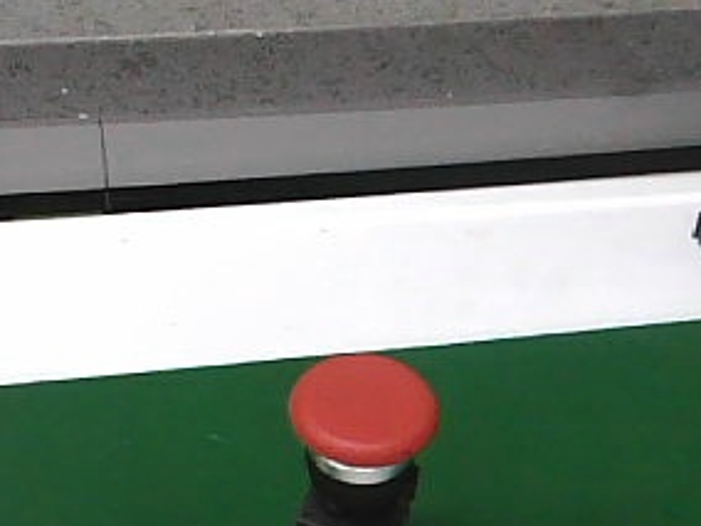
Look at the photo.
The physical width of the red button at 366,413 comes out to 1.4 inches.
